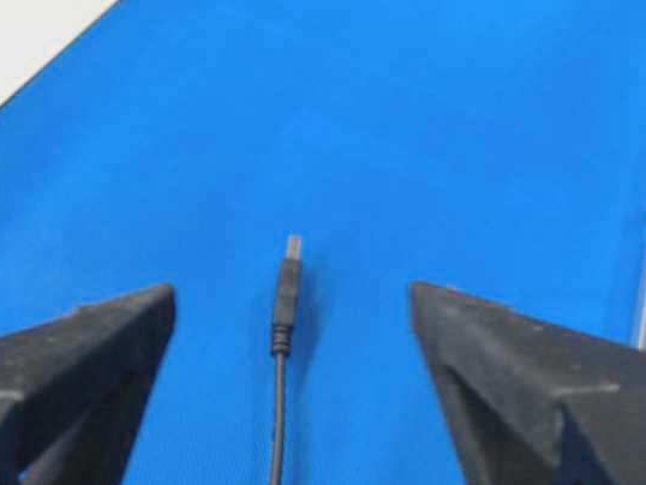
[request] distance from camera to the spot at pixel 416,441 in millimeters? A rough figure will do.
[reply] 249 millimeters from the camera.
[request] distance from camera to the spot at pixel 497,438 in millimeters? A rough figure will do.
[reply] 124 millimeters from the camera.
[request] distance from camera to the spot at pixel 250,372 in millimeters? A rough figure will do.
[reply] 258 millimeters from the camera.
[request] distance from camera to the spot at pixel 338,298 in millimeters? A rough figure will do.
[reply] 280 millimeters from the camera.
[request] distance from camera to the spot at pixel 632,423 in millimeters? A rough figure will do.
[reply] 85 millimeters from the camera.
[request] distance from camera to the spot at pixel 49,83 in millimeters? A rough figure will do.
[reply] 333 millimeters from the camera.
